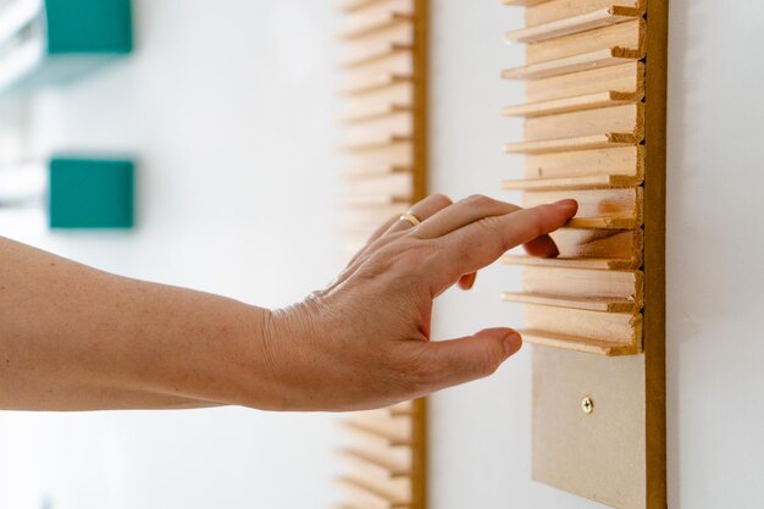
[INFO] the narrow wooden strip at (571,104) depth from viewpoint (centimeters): 82.0
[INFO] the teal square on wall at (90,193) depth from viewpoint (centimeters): 162.1
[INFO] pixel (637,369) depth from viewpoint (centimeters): 81.5
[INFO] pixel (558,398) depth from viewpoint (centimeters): 86.9
